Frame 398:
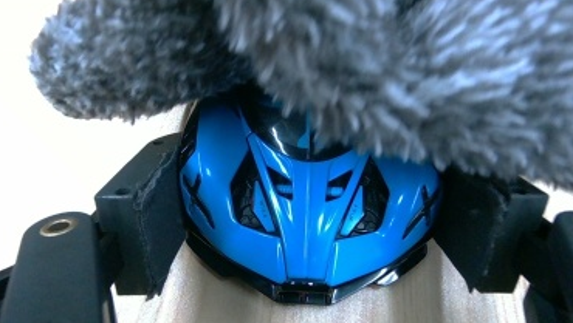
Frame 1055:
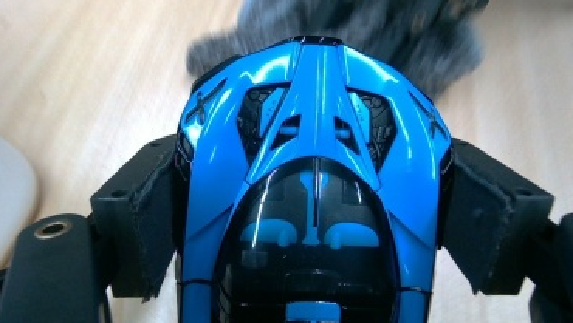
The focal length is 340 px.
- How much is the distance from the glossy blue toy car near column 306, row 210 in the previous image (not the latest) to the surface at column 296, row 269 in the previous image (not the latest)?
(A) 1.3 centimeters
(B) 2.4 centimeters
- A
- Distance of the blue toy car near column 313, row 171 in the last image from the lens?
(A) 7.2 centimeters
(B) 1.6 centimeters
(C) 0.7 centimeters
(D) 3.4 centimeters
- A
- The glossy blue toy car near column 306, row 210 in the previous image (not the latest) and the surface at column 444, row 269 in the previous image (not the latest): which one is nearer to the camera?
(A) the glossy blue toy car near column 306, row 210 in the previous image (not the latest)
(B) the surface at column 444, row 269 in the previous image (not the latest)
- A
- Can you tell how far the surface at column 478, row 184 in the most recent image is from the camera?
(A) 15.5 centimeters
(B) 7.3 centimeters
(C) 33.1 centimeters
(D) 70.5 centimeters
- B
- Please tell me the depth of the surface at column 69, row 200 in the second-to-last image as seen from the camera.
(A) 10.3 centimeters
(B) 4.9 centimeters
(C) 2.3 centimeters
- A
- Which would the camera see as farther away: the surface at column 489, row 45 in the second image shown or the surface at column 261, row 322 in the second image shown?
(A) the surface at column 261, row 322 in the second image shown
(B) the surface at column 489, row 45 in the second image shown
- B
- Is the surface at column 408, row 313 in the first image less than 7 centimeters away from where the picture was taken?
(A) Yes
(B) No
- B
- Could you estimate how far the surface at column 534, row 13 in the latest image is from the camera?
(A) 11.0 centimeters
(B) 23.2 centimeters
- B
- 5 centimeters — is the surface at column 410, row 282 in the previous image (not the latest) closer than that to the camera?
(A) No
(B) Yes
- A
